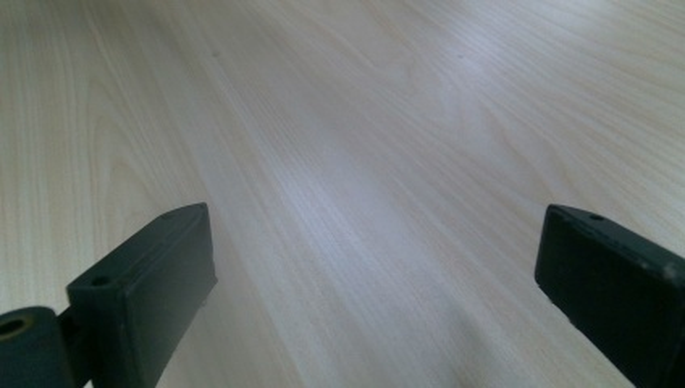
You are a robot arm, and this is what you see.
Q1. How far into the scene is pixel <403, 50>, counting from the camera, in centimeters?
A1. 22.8 centimeters.

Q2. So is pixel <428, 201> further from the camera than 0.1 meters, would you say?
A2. Yes.

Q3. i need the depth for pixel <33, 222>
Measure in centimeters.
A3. 17.1 centimeters.

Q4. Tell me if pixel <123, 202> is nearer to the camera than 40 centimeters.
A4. Yes.

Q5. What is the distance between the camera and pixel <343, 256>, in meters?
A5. 0.152 meters.

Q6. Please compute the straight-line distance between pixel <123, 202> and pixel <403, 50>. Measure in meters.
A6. 0.186 meters.

